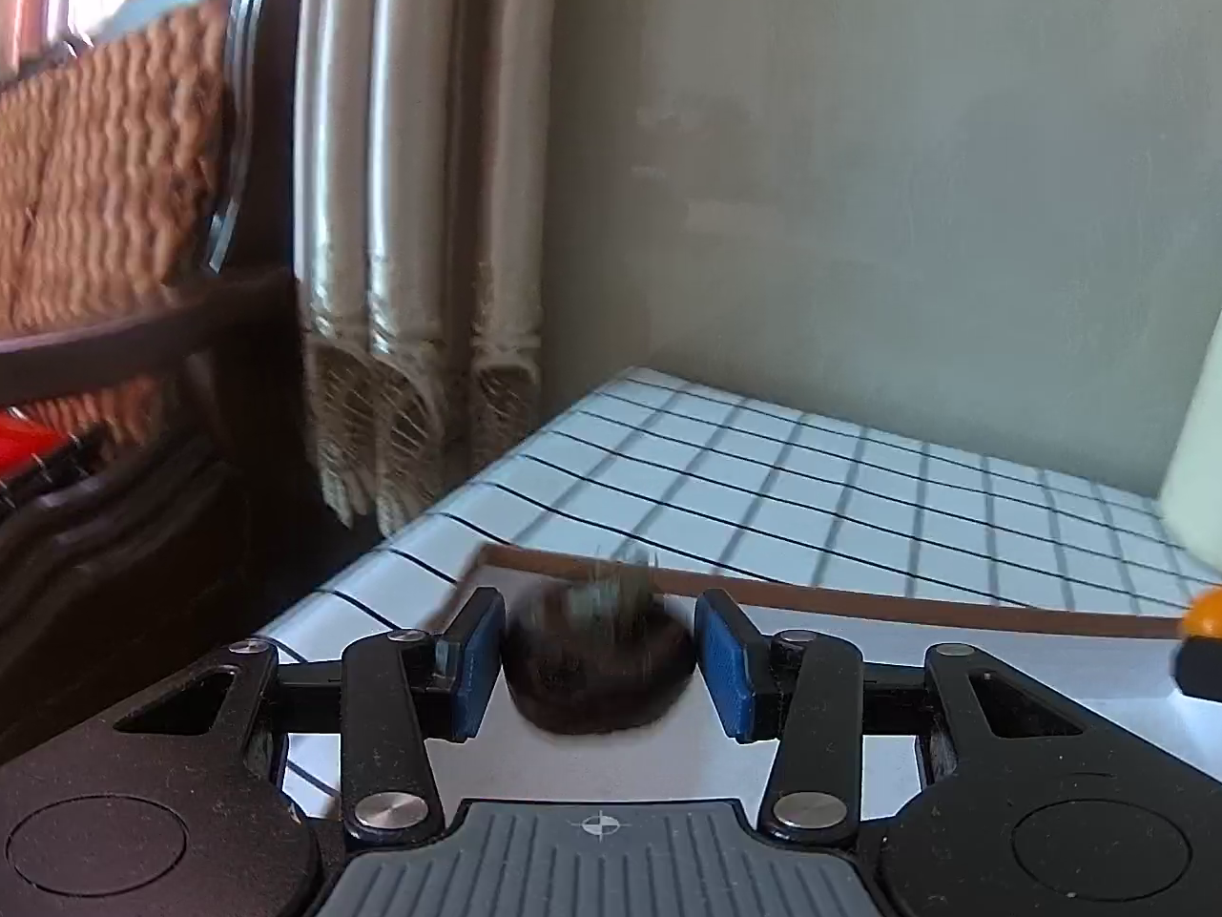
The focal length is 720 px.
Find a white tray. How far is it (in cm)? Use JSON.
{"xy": [937, 614], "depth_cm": 24.8}
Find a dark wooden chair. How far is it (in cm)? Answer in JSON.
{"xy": [78, 366], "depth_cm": 40.8}
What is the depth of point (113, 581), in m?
0.496
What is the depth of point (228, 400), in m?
0.583
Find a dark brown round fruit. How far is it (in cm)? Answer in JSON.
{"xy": [600, 667], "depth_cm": 12.3}
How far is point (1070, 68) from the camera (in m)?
0.384
